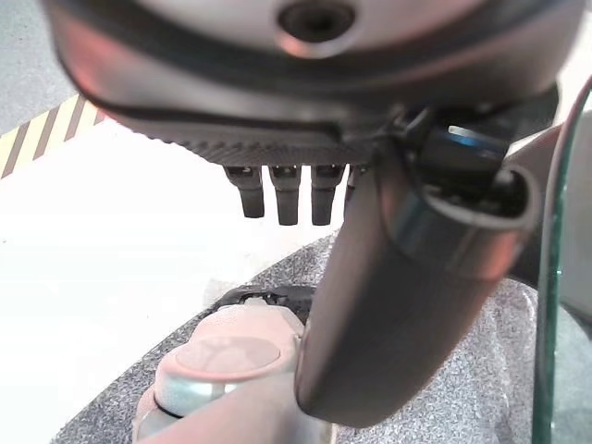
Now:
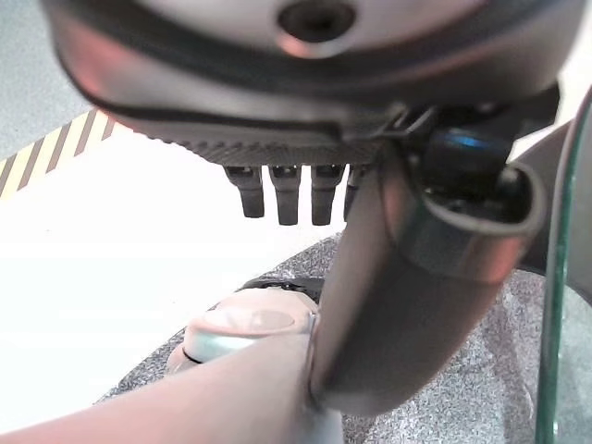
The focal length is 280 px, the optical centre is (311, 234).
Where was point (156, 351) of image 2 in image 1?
[129, 369]
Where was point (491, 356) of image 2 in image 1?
[471, 358]
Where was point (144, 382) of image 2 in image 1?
[117, 403]
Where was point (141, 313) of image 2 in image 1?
[112, 329]
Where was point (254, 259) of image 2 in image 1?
[234, 268]
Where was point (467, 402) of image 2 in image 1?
[449, 405]
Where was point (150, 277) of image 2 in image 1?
[120, 291]
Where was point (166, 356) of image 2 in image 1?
[140, 375]
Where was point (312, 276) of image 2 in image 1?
[295, 283]
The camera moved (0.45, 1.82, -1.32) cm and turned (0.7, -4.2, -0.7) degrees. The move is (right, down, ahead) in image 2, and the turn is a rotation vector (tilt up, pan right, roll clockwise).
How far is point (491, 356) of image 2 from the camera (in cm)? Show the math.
In image 1: (471, 358)
Lens distortion: small
Corrected for the turn = (471, 358) rotated by (-0.7, 4.2, 0.7) degrees = (499, 370)
Shift in y = 370 − 356 = 14 px
Pixels from centre = 370 − 234 = 136 px
Depth = (focal length × move down − pixels from centre × move ahead) ÷ shift = (280 × 1.82 − 136 × (-1.32)) ÷ 14 = (509.6 − (-179.52)) ÷ 14 = 689.12 ÷ 14 = 49.2 cm
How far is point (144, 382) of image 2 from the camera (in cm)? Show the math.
In image 1: (117, 403)
Lens distortion: small
Corrected for the turn = (117, 403) rotated by (-0.7, 4.2, 0.7) degrees = (143, 398)
Shift in y = 398 − 382 = 16 px
Pixels from centre = 398 − 234 = 164 px
Depth = (focal length × move down − pixels from centre × move ahead) ÷ shift = (280 × 1.82 − 164 × (-1.32)) ÷ 16 = (509.6 − (-216.48)) ÷ 16 = 726.08 ÷ 16 = 45.4 cm
